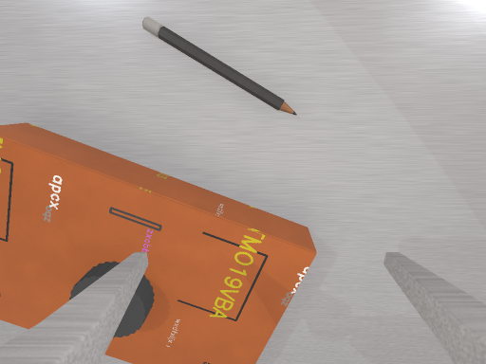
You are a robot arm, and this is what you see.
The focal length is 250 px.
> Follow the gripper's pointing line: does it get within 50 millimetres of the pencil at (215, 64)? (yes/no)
no
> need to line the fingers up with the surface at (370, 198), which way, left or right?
right
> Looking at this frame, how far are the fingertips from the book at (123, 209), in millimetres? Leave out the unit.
106
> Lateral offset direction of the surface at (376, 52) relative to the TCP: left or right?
right
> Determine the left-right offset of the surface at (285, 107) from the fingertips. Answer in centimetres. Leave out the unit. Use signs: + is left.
-1.8
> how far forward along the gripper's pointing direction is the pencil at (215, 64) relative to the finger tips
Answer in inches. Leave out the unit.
3.3
